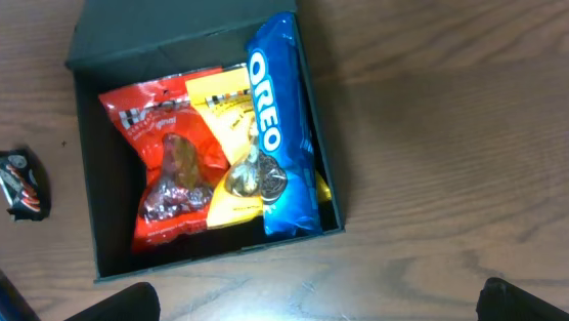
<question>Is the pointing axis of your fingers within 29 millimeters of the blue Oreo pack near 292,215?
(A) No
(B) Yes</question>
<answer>A</answer>
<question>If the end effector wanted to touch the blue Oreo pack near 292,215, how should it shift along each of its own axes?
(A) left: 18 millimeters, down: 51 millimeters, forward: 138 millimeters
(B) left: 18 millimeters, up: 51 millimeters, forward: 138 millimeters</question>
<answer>A</answer>
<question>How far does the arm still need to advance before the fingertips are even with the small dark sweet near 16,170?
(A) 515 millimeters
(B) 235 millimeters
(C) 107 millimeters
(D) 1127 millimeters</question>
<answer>B</answer>
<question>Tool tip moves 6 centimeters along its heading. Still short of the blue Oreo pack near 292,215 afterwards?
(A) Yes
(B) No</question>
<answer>A</answer>
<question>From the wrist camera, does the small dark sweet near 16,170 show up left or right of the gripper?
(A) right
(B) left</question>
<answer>B</answer>
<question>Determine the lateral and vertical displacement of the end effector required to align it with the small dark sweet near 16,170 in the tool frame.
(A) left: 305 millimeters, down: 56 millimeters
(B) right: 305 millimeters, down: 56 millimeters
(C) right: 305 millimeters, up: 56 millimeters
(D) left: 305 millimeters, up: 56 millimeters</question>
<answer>A</answer>
